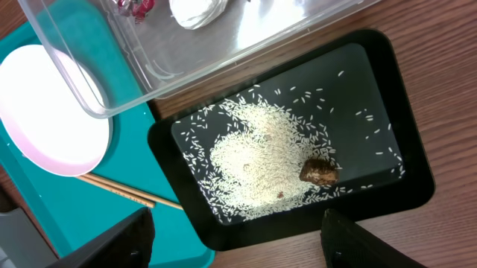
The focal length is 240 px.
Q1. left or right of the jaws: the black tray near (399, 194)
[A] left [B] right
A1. [B]

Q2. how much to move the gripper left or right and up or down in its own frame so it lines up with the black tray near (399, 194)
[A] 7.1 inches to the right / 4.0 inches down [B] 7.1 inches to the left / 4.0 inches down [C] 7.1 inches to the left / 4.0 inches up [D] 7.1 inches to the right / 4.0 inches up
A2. [A]

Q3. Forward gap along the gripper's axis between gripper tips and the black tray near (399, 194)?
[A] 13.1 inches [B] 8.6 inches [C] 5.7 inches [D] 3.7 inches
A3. [C]

